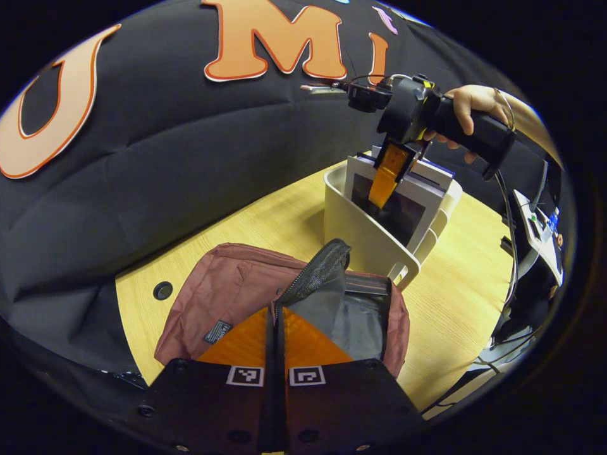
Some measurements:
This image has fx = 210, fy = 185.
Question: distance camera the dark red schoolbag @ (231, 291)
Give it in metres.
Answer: roughly 0.299 metres

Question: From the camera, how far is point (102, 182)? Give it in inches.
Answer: roughly 7.7 inches

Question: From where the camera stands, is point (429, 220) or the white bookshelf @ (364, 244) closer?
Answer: point (429, 220)

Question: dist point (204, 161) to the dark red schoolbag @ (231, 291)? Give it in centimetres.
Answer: roughly 27.8 centimetres

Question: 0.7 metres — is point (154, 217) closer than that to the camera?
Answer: yes

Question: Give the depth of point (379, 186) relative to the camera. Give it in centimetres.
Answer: roughly 26.1 centimetres

